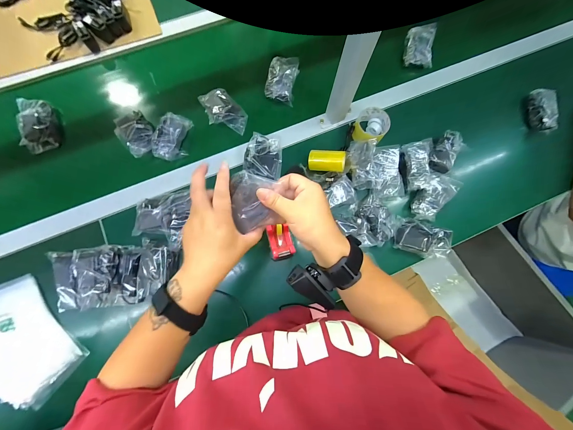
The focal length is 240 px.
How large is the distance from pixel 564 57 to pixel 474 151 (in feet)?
1.095

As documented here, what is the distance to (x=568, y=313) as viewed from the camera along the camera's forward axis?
646 millimetres

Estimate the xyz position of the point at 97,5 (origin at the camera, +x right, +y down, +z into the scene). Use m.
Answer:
(-0.505, -0.560, 0.648)

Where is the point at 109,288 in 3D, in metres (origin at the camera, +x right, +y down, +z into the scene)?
(-0.372, 0.154, 0.508)

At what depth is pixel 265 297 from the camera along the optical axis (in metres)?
0.667

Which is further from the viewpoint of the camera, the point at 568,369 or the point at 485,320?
the point at 485,320

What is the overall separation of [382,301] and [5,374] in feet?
2.561

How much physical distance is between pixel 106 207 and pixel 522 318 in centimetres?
131.7

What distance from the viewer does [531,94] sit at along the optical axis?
0.694 m

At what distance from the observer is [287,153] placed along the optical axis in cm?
61.1

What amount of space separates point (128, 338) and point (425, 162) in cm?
66.3

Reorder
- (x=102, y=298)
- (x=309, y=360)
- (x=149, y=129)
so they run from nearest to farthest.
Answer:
(x=309, y=360)
(x=102, y=298)
(x=149, y=129)

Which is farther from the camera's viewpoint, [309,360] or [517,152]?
[517,152]

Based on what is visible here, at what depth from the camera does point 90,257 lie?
0.517 meters

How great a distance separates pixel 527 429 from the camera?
0.167m

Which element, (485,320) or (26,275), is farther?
(485,320)

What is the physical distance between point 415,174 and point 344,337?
0.483m

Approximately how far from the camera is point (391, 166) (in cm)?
59.7

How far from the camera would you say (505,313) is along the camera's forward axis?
2.889ft

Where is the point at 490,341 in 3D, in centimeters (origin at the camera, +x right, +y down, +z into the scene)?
(78.0, 48.1, 92.1)

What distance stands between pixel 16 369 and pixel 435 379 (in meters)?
0.793

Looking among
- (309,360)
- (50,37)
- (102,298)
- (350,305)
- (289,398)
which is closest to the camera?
(289,398)

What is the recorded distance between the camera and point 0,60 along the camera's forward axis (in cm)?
66.5
